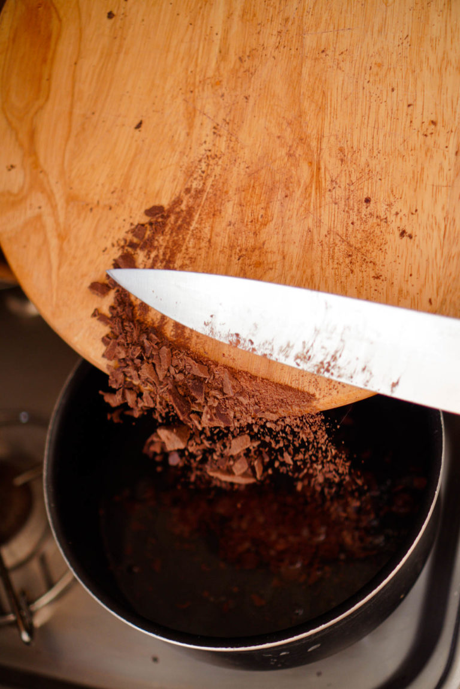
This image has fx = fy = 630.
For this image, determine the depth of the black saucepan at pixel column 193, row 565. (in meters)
0.294 m.
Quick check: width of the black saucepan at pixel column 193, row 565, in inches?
6.7 in.
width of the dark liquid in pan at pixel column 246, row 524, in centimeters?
14.9 cm.
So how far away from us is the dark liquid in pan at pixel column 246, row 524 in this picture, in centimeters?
29.3 cm.
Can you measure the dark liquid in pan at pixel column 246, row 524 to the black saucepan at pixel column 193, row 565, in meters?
0.032 m.
